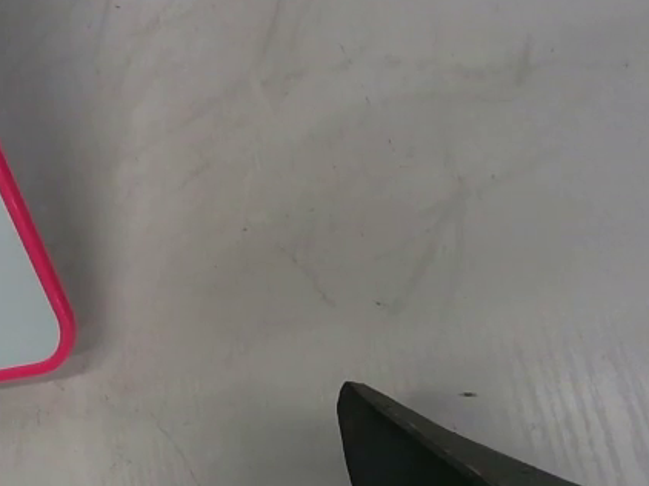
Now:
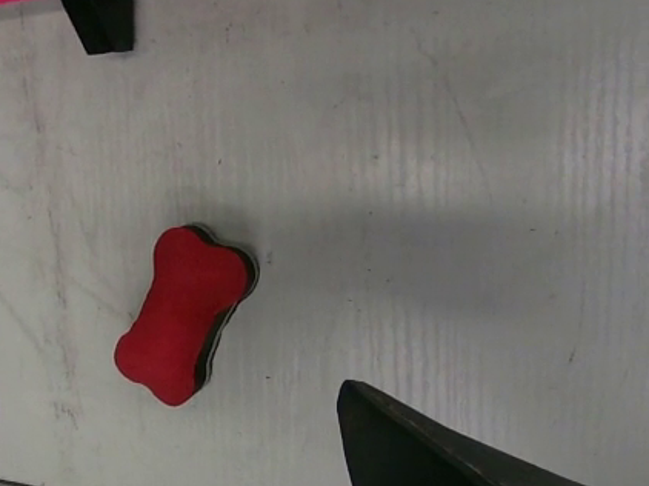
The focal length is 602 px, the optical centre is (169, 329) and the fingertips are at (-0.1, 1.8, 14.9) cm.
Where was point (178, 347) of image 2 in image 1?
out of view
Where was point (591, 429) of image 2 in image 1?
out of view
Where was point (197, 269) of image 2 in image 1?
out of view
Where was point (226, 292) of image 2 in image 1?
out of view
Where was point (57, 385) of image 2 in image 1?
out of view
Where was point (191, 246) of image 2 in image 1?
out of view
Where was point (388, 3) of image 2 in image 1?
[136, 397]
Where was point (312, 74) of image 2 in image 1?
[94, 445]
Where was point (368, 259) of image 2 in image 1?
out of view
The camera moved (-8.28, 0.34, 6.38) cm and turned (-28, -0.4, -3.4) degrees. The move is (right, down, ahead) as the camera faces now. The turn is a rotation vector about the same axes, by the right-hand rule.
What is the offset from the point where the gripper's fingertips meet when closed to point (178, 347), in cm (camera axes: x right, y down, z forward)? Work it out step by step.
In image 1: out of view, so can't triangulate
Depth by eye ≈ 23.8 cm
Right of the camera = (x - centre x) × depth / focal length = (178 - 169) × 23.8 / 602 = 0.4 cm
Down from the camera = (y - centre y) × depth / focal length = (347 - 329) × 23.8 / 602 = 0.7 cm
Offset = (right, down, depth) - fingertips = (0.4, 0.7, 23.8) - (-0.1, 1.8, 14.9) = (0.5, -1.1, 8.9) cm
Between the fingers? no
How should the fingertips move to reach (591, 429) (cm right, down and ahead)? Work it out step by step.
In image 1: out of view, so can't triangulate
Depth by eye ≈ 19.9 cm
Right of the camera ≈ 14.1 cm
Down from the camera ≈ 3.4 cm
Offset = (right, down, depth) - fingertips = (14.1, 3.4, 19.9) - (-0.1, 1.8, 14.9) = (14.2, 1.6, 5.0) cm
Between the fingers? no
